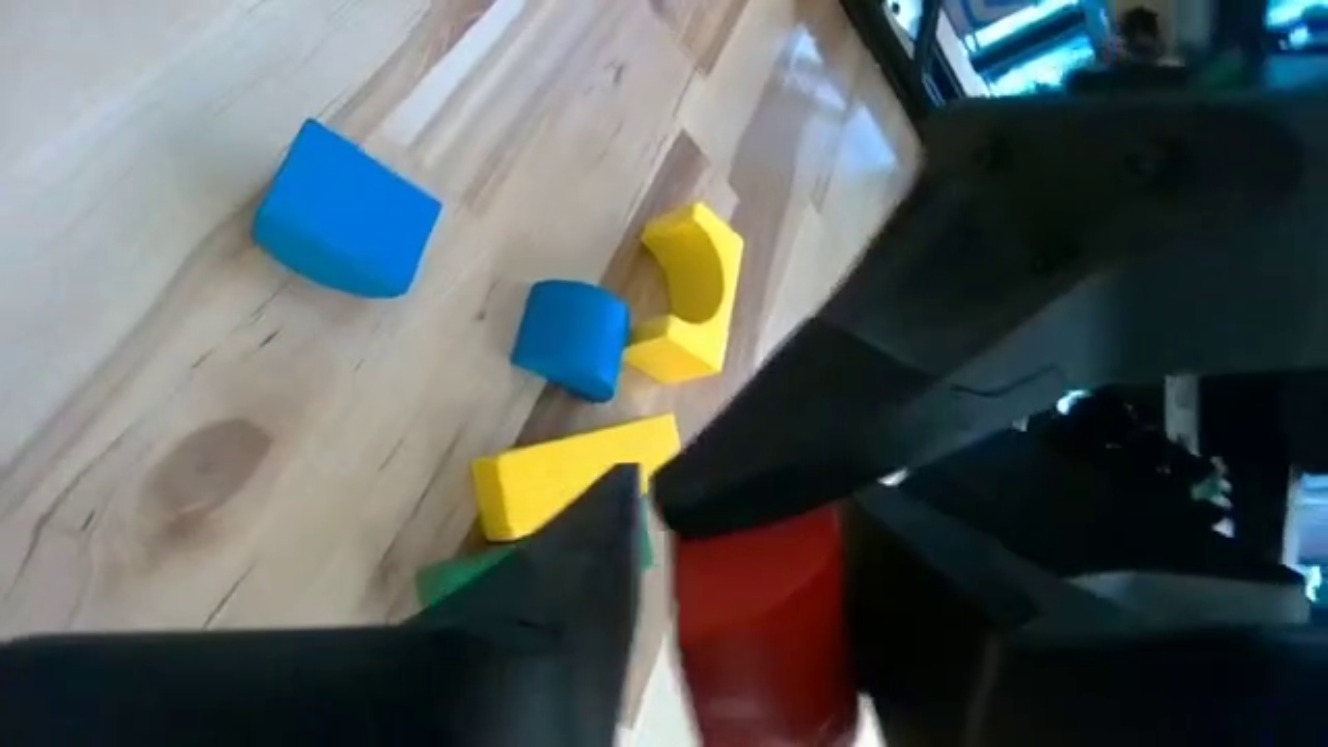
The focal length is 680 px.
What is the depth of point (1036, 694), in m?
0.05
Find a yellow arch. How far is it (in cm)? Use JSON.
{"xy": [679, 341], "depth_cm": 23.5}
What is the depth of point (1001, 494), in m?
0.11
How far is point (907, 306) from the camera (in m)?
0.09
